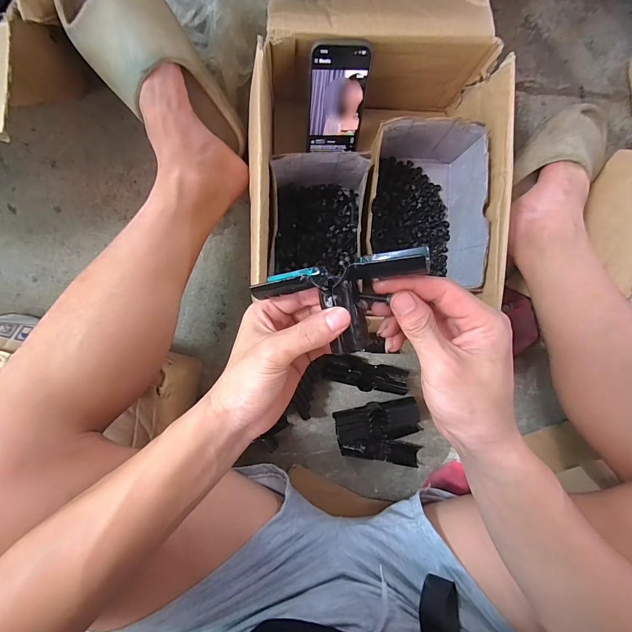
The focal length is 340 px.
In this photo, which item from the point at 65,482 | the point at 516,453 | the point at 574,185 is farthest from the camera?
the point at 574,185

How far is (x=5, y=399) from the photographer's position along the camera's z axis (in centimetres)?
28.5

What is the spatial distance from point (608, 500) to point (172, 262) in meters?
0.529

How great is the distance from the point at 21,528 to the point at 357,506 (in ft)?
1.446

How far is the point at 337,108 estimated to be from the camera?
430 mm

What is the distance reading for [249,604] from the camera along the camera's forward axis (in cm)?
35.8

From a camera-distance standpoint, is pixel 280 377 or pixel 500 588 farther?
pixel 500 588

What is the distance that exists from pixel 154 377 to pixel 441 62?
20.11 inches

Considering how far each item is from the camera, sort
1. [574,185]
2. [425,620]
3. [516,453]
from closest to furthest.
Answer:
[516,453]
[425,620]
[574,185]

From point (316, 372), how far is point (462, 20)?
471 mm

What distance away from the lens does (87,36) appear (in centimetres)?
35.9

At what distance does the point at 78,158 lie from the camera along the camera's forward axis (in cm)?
47.3

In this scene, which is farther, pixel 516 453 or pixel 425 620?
pixel 425 620

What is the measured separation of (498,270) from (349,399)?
0.926ft

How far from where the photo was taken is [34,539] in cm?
23.5

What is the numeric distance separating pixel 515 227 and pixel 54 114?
0.644 metres

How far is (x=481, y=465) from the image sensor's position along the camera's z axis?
23.2 centimetres

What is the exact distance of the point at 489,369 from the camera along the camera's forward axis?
216 millimetres

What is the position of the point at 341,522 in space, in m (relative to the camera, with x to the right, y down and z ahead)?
(0.034, 0.278, 0.453)

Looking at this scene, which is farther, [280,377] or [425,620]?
[425,620]

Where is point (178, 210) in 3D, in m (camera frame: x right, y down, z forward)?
(-0.159, -0.122, 0.387)

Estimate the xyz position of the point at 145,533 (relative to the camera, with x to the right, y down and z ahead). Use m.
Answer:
(-0.125, 0.160, 0.247)

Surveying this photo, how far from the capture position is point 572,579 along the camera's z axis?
0.238m
